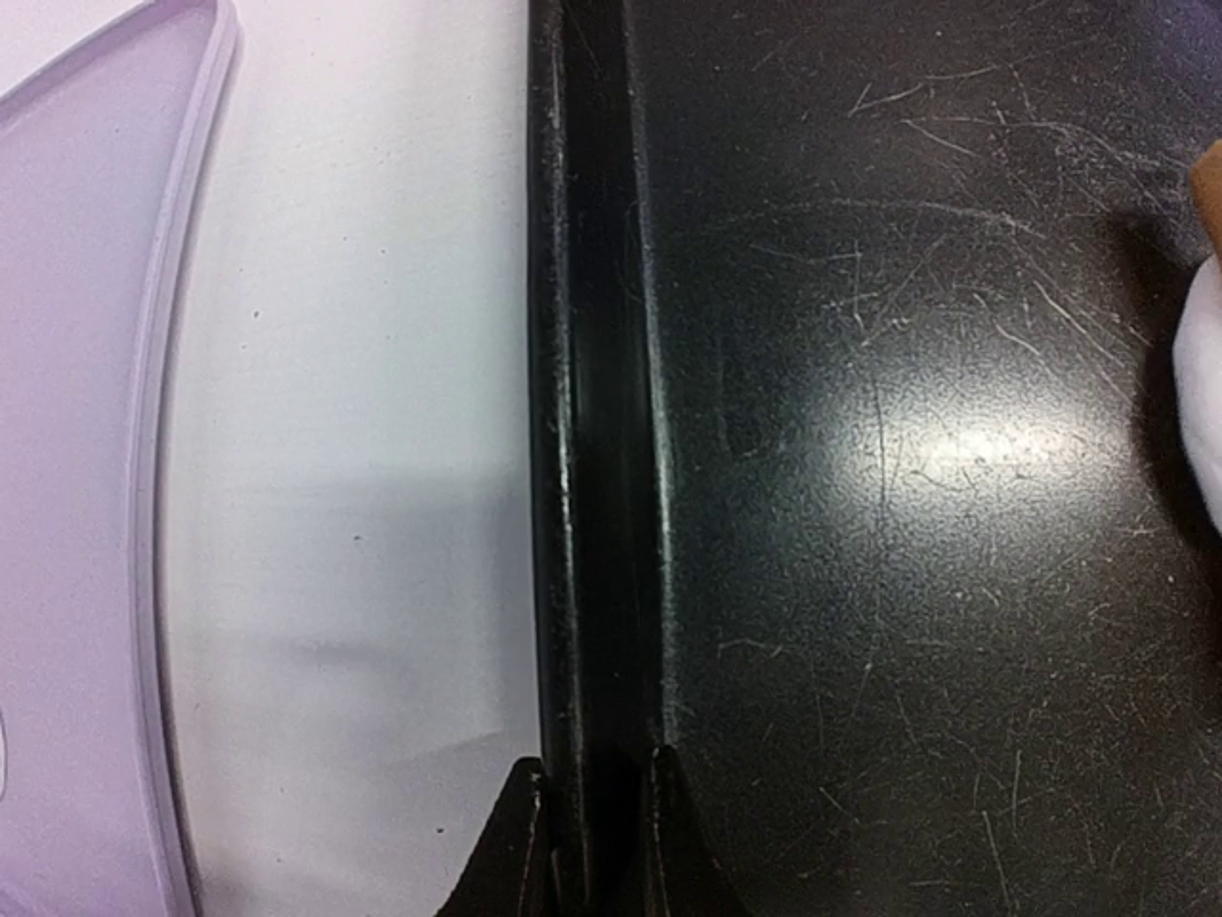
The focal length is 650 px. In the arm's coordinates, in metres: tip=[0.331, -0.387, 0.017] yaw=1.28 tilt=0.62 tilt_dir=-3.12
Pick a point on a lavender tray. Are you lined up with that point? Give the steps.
Lavender tray: pixel (77, 478)
Going straight down, the gripper lands at: (590, 784)
Offset right in the picture ≈ -0.139 m
Offset up in the picture ≈ 0.049 m
Picture right, in the arm's axes = (cos(yaw), sin(yaw)) = (cos(1.28), sin(1.28)) = (0.287, 0.958)
Picture up, in the arm's axes = (-sin(yaw), cos(yaw)) = (-0.958, 0.287)
Move = offset right × picture right + offset up × picture up = -0.139 × (0.287, 0.958) + 0.049 × (-0.958, 0.287) = (-0.087, -0.119) m
New position = tip + move = (0.331, -0.387) + (-0.087, -0.119) = (0.244, -0.506) m
Distance to move = √((-0.087)² + (-0.119)²) = 0.147 m
Lined up (within 0.02 m)? 0.147 ≥ 0.02, so no
